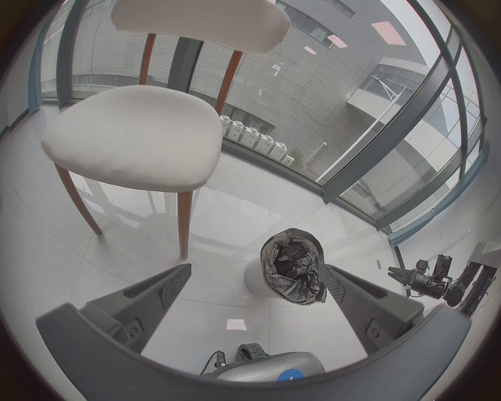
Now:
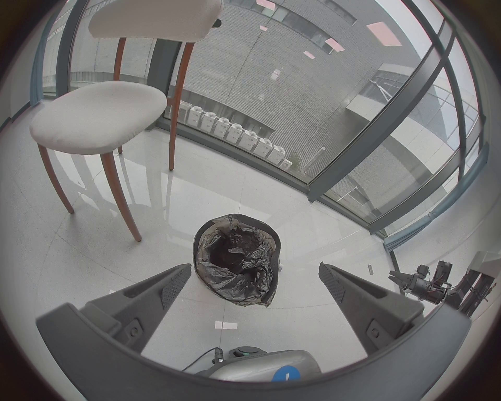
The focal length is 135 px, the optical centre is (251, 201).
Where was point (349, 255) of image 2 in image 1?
[359, 251]
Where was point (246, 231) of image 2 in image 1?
[296, 241]
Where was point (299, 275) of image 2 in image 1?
hidden
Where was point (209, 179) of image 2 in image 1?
[238, 187]
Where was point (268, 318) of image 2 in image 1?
[302, 313]
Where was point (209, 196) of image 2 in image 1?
[241, 205]
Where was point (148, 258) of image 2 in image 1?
[195, 274]
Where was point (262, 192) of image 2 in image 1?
[284, 197]
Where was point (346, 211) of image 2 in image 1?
[354, 210]
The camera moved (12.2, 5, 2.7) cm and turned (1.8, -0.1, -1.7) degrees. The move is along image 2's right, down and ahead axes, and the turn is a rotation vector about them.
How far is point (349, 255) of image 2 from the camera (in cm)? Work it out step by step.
In image 1: (359, 251)
Lens distortion: too large to triangulate
Estimated depth ≈ 73.1 cm
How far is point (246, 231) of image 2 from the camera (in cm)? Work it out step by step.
In image 1: (296, 241)
Lens distortion: small
Corrected for the turn = (296, 241) rotated by (-1.8, 0.1, 1.7) degrees = (295, 247)
Parallax in x = 295 − 246 = 49 px
Pixels from centre = 295 − 251 = 44 px
Depth = (focal length × move right − pixels from centre × move ahead) ÷ parallax = (135 × 12.2 − 44 × 2.7) ÷ 49 = (1647 − 118.8) ÷ 49 = 1528.2 ÷ 49 = 31.2 cm
